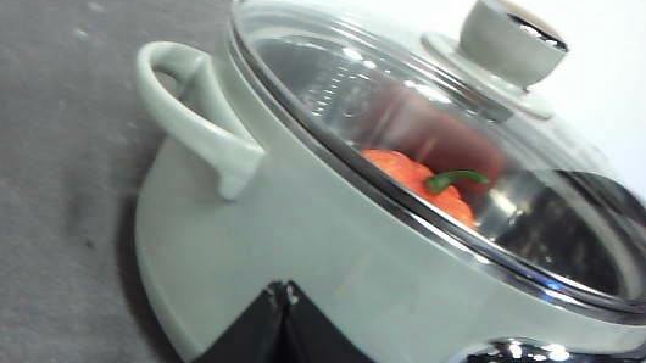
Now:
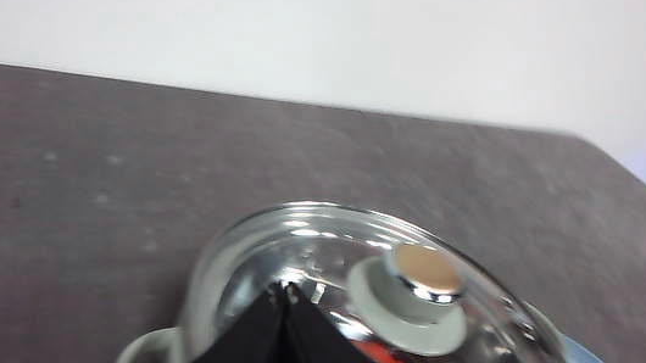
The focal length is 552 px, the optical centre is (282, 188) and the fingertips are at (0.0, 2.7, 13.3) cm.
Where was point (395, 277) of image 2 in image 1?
[501, 14]
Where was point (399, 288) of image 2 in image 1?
[504, 23]
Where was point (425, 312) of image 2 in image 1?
[533, 56]
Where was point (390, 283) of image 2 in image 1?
[493, 20]
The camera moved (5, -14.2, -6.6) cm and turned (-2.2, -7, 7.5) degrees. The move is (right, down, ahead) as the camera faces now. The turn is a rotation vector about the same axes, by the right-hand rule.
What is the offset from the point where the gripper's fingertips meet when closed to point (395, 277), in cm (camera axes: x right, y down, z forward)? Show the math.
Same point in image 1: (501, 14)
Lens distortion: small
Corrected for the turn = (501, 14) rotated by (2.2, 7, -7.5) degrees = (559, -54)
Disparity in y = -54 - 277 = -331 px
Pixels from centre = -54 - 188 = -242 px
Depth = (focal length * move down - pixels from centre * move ahead) / disparity = (552 * (-14.2) - (-242) * (-6.6)) / (-331) = (-7838.4 - 1597.2) / (-331) = -9435.6 / (-331) = 28.5 cm
Right of the camera = (x - centre x) * depth / focal length = (395 - 282) * 28.5 / 552 = 5.8 cm
Down from the camera = (y - centre y) * depth / focal length = (277 - 188) * 28.5 / 552 = 4.6 cm
From the fingertips = (right, down, depth) - fingertips = (5.8, 4.6, 28.5) - (0.0, 2.7, 13.3) = (5.8, 1.9, 15.2) cm
Would closing now pinch that exact spot? no
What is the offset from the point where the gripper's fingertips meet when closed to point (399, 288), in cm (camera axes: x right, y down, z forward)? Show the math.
Same point in image 1: (504, 23)
Lens distortion: small
Corrected for the turn = (504, 23) rotated by (2.2, 7, -7.5) degrees = (563, -45)
Disparity in y = -45 - 288 = -333 px
Pixels from centre = -45 - 188 = -233 px
Depth = (focal length * move down - pixels from centre * move ahead) / disparity = (552 * (-14.2) - (-233) * (-6.6)) / (-333) = (-7838.4 - 1537.8) / (-333) = -9376.2 / (-333) = 28.2 cm
Right of the camera = (x - centre x) * depth / focal length = (399 - 282) * 28.2 / 552 = 6.0 cm
Down from the camera = (y - centre y) * depth / focal length = (288 - 188) * 28.2 / 552 = 5.1 cm
From the fingertips = (right, down, depth) - fingertips = (6.0, 5.1, 28.2) - (0.0, 2.7, 13.3) = (6.0, 2.4, 14.9) cm
Would closing now pinch that exact spot? no
